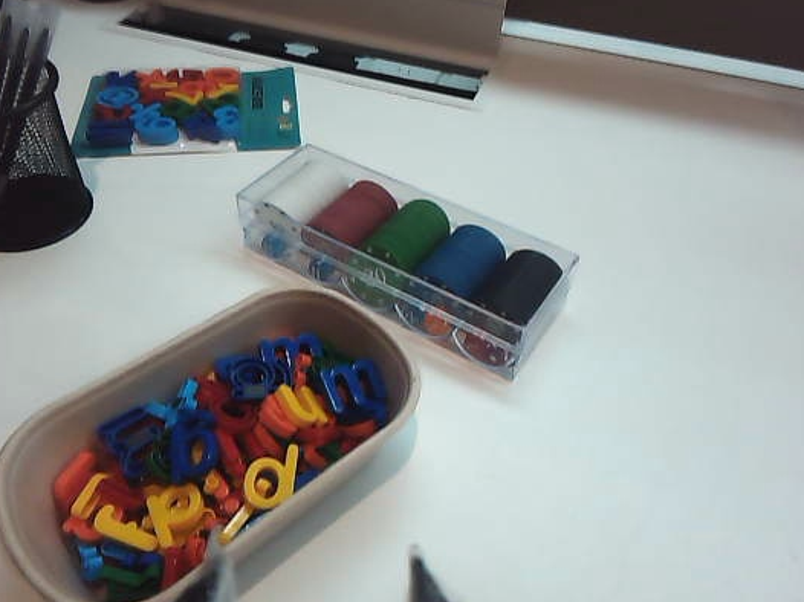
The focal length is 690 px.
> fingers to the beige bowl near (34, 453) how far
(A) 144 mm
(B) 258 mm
(B)
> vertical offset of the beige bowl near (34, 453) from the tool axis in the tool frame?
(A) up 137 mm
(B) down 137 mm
(B)
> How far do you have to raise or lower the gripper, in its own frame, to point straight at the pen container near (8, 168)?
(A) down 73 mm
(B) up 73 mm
(A)
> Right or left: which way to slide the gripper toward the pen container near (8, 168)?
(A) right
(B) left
(B)
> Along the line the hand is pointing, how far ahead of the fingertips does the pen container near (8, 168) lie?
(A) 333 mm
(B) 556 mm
(A)
